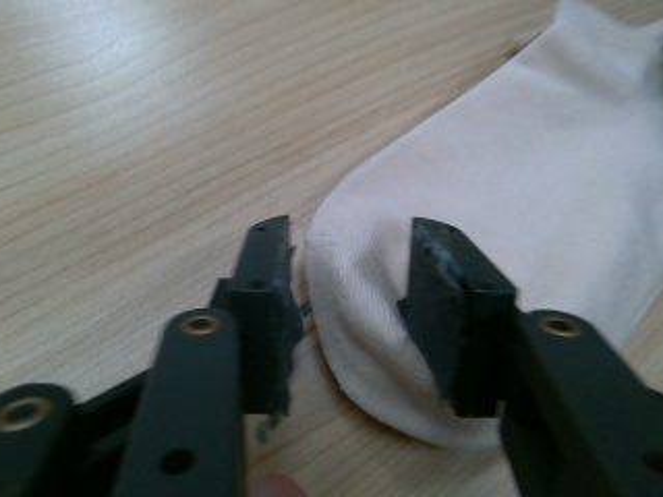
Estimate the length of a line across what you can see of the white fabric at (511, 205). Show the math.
Physical size ≈ 8.0 cm
Edges: (438, 114), (620, 342)
Size in pixels = √((620 - 438)² + (342 - 114)²) = 292 px
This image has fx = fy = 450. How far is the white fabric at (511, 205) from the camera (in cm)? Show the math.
Distance from the camera = focal length × physical size / size in pixels = 450 × 8.0 / 292 = 12.3 cm
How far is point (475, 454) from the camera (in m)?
0.091
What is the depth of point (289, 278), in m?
0.087
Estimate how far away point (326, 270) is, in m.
0.098
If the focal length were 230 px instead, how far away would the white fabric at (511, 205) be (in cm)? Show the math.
Distance from the camera = focal length × physical size / size in pixels = 230 × 8.0 / 292 = 6.3 cm
